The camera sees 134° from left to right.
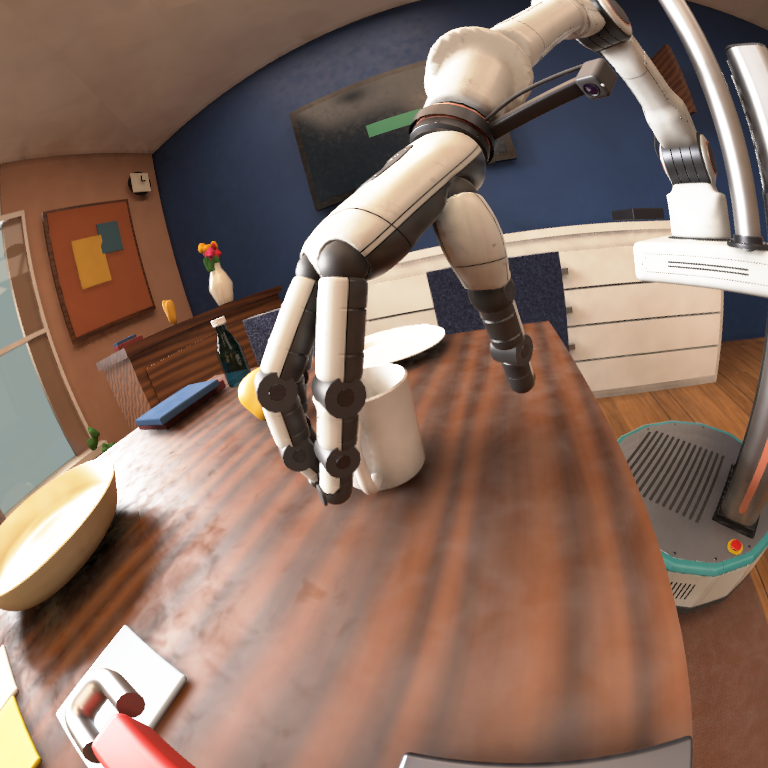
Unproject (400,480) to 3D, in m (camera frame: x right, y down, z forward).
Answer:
(0.015, 0.089, 0.291)

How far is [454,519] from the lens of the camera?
0.787 ft

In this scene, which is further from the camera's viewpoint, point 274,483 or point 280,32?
point 280,32

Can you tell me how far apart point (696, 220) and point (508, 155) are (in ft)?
5.49

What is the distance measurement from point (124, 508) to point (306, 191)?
8.064 feet

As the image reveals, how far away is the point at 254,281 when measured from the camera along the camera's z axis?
2.63 m

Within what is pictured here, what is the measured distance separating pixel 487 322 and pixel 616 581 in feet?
0.64

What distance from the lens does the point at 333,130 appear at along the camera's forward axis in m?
1.81

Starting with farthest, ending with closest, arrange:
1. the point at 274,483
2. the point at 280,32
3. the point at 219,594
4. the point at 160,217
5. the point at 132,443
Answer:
1. the point at 160,217
2. the point at 280,32
3. the point at 132,443
4. the point at 274,483
5. the point at 219,594

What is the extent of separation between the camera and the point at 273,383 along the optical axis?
16.6cm

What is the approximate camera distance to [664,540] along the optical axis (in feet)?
1.64

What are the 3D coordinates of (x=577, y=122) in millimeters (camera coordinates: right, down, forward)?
(1272, -1719, 1391)

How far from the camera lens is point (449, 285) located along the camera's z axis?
1.11 m

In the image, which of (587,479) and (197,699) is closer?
(197,699)

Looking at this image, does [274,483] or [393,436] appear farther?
[274,483]

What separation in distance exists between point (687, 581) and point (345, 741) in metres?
0.82

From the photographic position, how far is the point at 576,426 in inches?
11.68

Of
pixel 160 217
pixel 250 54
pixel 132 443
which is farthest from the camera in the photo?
pixel 160 217

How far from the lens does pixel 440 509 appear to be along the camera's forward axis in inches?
10.02

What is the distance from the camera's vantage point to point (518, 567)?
7.13 inches

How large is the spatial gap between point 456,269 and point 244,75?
10.655 feet

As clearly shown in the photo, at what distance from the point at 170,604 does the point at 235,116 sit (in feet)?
10.74

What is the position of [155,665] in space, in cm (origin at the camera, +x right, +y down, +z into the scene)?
(-16.8, 20.7, 13.3)
